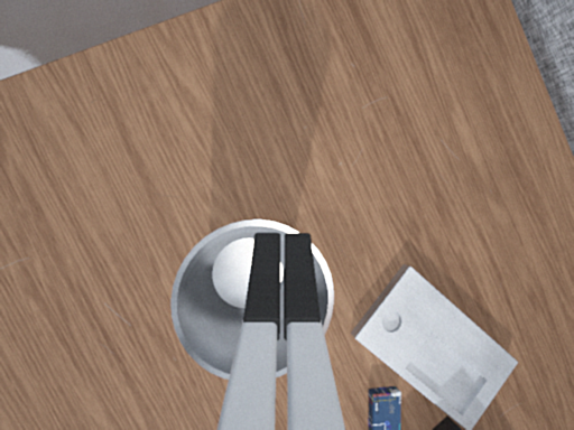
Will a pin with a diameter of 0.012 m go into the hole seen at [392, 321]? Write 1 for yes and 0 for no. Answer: 1
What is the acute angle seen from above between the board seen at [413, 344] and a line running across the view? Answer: 40°
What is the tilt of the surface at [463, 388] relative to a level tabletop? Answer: 0°
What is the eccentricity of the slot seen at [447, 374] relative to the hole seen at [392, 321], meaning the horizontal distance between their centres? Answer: 0.071 m
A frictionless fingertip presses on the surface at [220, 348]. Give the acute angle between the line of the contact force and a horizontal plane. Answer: 9°
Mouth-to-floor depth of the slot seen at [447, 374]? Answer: 0.005 m
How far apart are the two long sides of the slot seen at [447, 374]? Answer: 0.039 m
